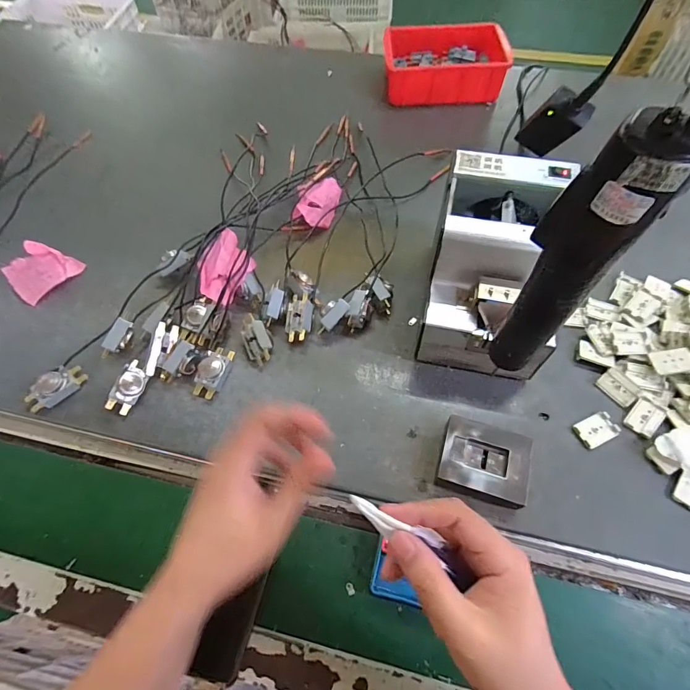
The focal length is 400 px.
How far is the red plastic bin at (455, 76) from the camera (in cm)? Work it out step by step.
Opposite edges: (384, 68), (512, 62)
Actual span: about 22.0 cm
Apparent span = sqrt((512 - 384)^2 + (68 - 62)^2) = 128 px
Distance from the camera = focal length * actual span / apparent span = 400 * 22.0 / 128 = 68.8 cm
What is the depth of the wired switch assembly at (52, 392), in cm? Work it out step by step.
Opposite edges: (26, 404), (81, 367)
Actual span: about 7.2 cm
Apparent span = sqrt((81 - 26)^2 + (404 - 367)^2) = 66 px
Distance from the camera = focal length * actual span / apparent span = 400 * 7.2 / 66 = 43.6 cm
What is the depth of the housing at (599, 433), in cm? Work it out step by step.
Opposite edges: (581, 443), (617, 424)
Actual span: about 4.1 cm
Apparent span = sqrt((617 - 581)^2 + (443 - 424)^2) = 41 px
Distance from the camera = focal length * actual span / apparent span = 400 * 4.1 / 41 = 40.0 cm
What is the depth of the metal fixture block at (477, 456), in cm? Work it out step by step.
Opposite edges: (441, 449), (529, 475)
Actual span: about 9.0 cm
Apparent span = sqrt((529 - 441)^2 + (475 - 449)^2) = 92 px
Distance from the camera = focal length * actual span / apparent span = 400 * 9.0 / 92 = 39.1 cm
